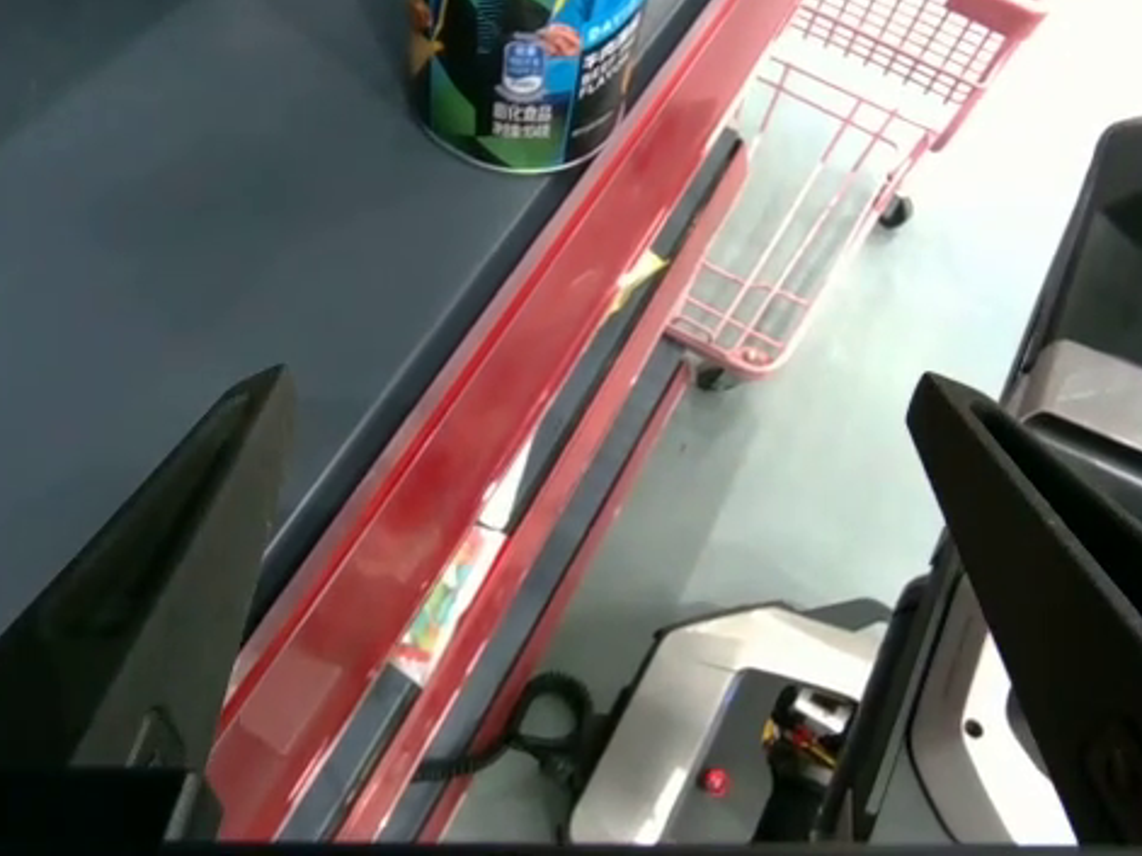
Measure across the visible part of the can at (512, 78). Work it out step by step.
Real size ≈ 6.6 cm
Endpoints: (410, 78), (629, 78)
Size in the image = 629 − 410 = 219 px
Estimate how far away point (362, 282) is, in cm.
22.4
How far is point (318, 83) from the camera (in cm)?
25.7
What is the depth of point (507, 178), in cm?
24.5
